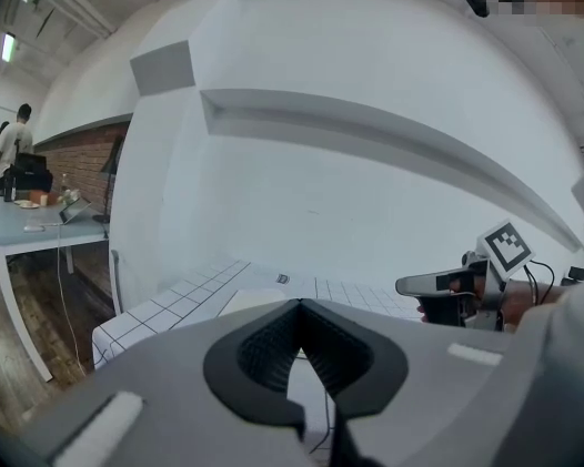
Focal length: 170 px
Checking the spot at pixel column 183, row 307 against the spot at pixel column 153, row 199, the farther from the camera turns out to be the spot at pixel column 153, row 199.
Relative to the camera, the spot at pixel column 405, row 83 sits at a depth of 0.45 metres.
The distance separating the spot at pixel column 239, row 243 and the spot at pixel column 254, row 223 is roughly 0.12 metres.
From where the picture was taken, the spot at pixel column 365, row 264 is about 0.71 metres away.
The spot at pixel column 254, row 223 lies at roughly 0.73 metres from the camera.
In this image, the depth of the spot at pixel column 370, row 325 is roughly 0.07 metres.
